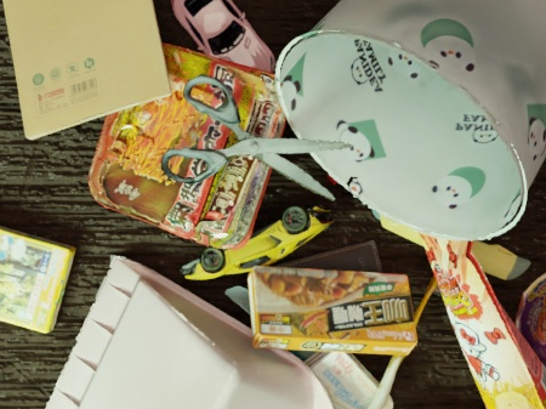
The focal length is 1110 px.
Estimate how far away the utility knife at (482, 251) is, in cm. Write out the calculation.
Edge pixels: (376, 212), (523, 274)
True size across the line of sight ≈ 15.4 cm
Size in pixels = √((523 - 376)² + (274 - 212)²) = 160 px
Depth = focal length · true size / size in pixels = 1110 · 15.4 / 160 = 106.8 cm
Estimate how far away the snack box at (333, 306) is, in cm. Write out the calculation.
Edge pixels: (250, 306), (412, 316)
True size across the line of sight ≈ 15.1 cm
Size in pixels = √((412 - 250)² + (316 - 306)²) = 162 px
Depth = focal length · true size / size in pixels = 1110 · 15.1 / 162 = 103.5 cm
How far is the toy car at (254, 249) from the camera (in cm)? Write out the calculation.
Edge pixels: (191, 279), (330, 211)
True size across the line of sight ≈ 14.7 cm
Size in pixels = √((330 - 191)² + (279 - 211)²) = 155 px
Depth = focal length · true size / size in pixels = 1110 · 14.7 / 155 = 105.3 cm
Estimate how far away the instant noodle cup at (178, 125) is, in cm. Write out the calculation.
Edge pixels: (216, 59), (161, 230)
True size across the line of sight ≈ 16.6 cm
Size in pixels = √((216 - 161)² + (230 - 59)²) = 180 px
Depth = focal length · true size / size in pixels = 1110 · 16.6 / 180 = 102.4 cm
